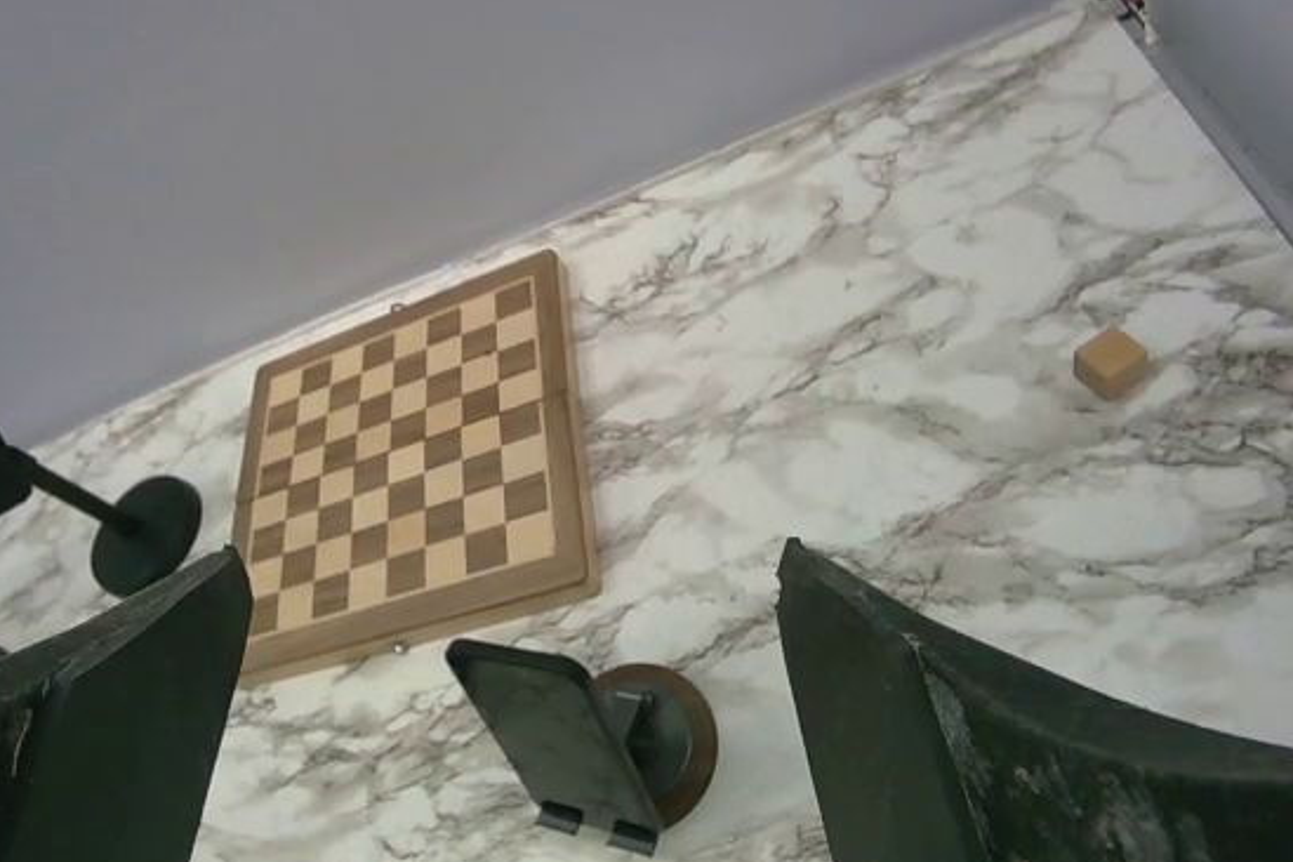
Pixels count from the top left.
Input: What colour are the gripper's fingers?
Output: Very dark green or black
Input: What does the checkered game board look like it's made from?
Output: The board appears to be made of wood.
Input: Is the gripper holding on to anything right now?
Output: No, nothing
Input: Is the small wooden cube at x=1115, y=359 more than 50 mm in width? Reply YES or NO.
Output: NO
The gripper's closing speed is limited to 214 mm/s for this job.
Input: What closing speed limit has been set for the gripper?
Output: The gripper's closing speed limit is 214 mm/s.
